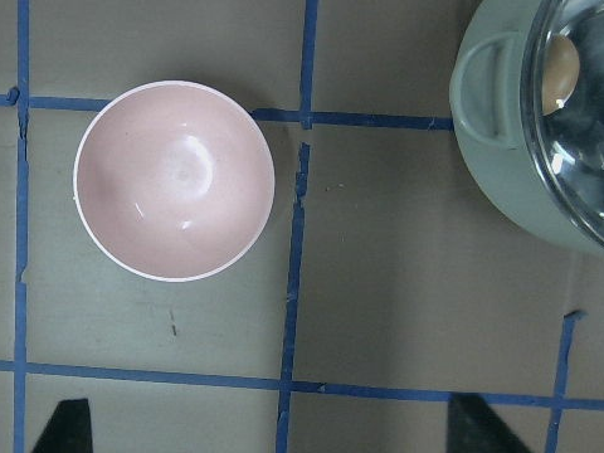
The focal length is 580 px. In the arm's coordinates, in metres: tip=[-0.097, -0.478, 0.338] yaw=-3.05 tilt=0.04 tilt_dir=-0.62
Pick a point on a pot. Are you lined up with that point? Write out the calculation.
Pot: pixel (534, 93)
Spot straight below the gripper: (250, 249)
Offset right in the image ≈ 0.170 m
Offset up in the image ≈ 0.102 m
Image right, in the arm's axes = (cos(yaw), sin(yaw)) = (cos(-3.05), sin(-3.05)) = (-0.996, -0.091)
Image up, in the arm's axes = (-sin(yaw), cos(yaw)) = (0.091, -0.996)
Move = offset right × image right + offset up × image up = 0.170 × (-0.996, -0.091) + 0.102 × (0.091, -0.996) = (-0.160, -0.117) m
Goal = tip + move = (-0.097, -0.478) + (-0.160, -0.117) = (-0.257, -0.595) m
Length of the move = √((-0.160)² + (-0.117)²) = 0.198 m
Lined up (within 0.02 m)? 0.198 ≥ 0.02, so no
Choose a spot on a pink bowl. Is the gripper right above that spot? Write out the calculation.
Pink bowl: pixel (175, 175)
Spot straight below the gripper: (250, 249)
Offset right in the image ≈ -0.061 m
Offset up in the image ≈ 0.053 m
Image right, in the arm's axes = (cos(yaw), sin(yaw)) = (cos(-3.05), sin(-3.05)) = (-0.996, -0.091)
Image up, in the arm's axes = (-sin(yaw), cos(yaw)) = (0.091, -0.996)
Move = offset right × image right + offset up × image up = -0.061 × (-0.996, -0.091) + 0.053 × (0.091, -0.996) = (0.066, -0.047) m
Goal = tip + move = (-0.097, -0.478) + (0.066, -0.047) = (-0.031, -0.525) m
Length of the move = √(0.066² + (-0.047)²) = 0.081 m
Lined up (within 0.02 m)? 0.081 ≥ 0.02, so no
